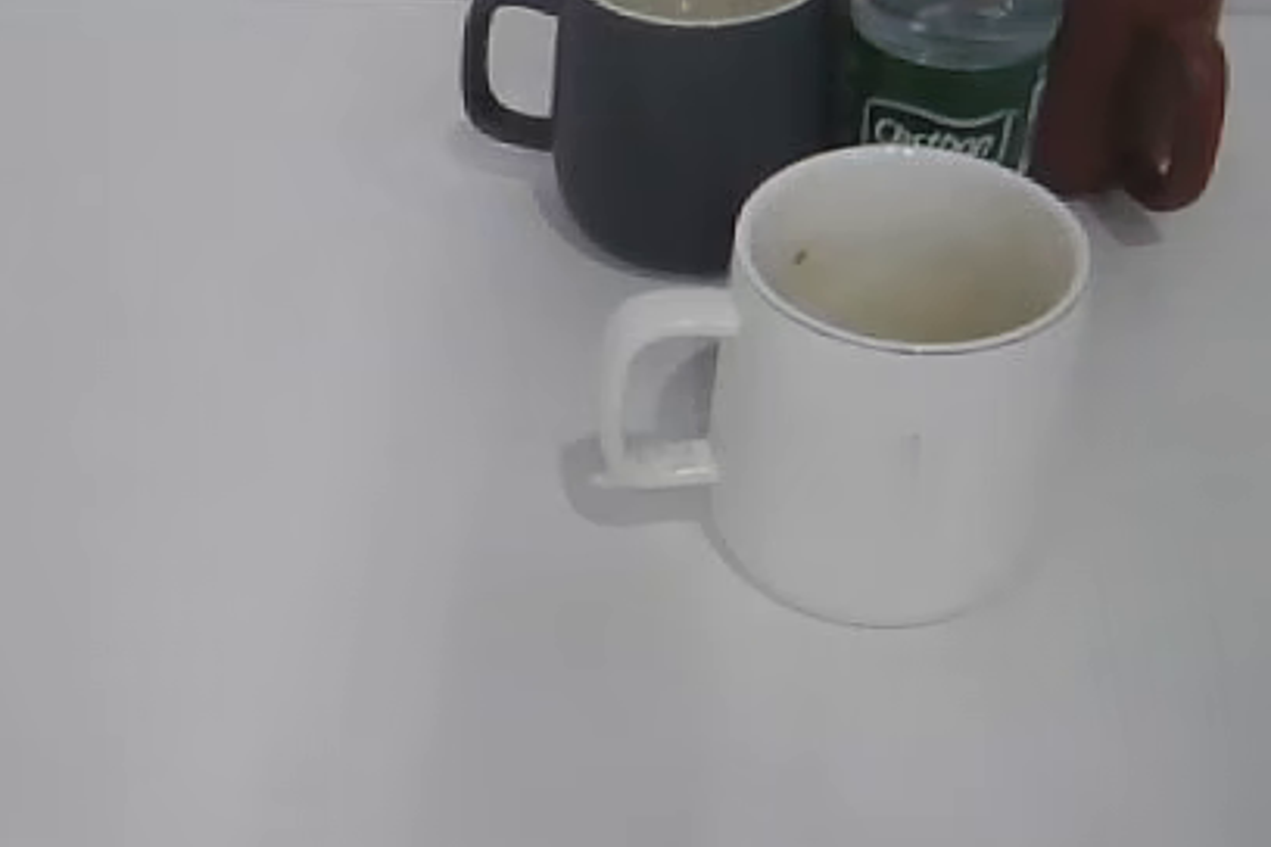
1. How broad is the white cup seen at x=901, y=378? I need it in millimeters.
Just about 105 mm.
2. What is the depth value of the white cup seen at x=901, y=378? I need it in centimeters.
33.0 cm, roughly.
